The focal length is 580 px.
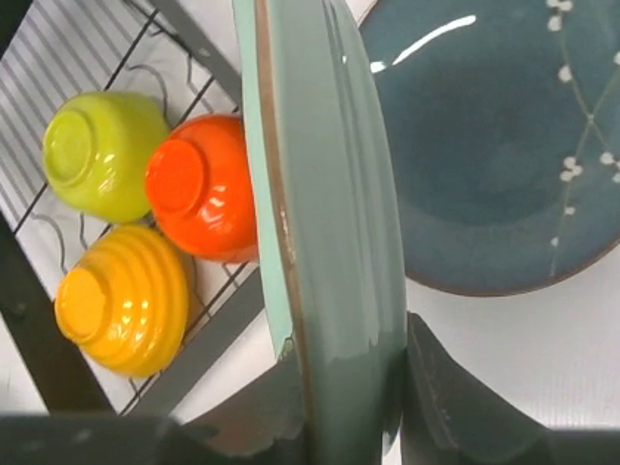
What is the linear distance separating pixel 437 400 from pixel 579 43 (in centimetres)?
30.2

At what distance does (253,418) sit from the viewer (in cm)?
8.0

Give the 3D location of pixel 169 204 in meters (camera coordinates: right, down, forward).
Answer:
(-0.092, -0.018, 0.393)

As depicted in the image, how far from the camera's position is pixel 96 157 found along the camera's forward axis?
1.496 ft

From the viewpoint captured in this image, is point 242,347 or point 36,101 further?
point 36,101

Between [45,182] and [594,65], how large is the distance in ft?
1.636

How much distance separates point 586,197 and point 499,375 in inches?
4.78

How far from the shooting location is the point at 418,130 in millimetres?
374

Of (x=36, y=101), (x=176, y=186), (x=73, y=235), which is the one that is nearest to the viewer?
(x=176, y=186)

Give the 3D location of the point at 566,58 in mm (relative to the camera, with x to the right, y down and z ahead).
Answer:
(149, -102, 325)

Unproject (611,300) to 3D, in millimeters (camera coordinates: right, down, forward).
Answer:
(174, 39, 314)

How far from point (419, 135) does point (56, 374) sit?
36.0 cm

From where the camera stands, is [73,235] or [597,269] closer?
[597,269]

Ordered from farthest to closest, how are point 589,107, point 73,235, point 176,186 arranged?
point 73,235 > point 176,186 > point 589,107

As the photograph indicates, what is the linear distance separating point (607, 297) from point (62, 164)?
40.8 cm

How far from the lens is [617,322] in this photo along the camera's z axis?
31.1 centimetres

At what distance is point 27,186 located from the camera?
604 mm

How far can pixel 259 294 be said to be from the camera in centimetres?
39.8

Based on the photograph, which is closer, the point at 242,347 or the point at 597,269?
the point at 597,269

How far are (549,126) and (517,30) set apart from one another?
0.205 ft

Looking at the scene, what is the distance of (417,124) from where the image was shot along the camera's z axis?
375 mm

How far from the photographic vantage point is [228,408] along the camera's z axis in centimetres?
8.6

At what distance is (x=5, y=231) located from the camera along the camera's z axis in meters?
0.585
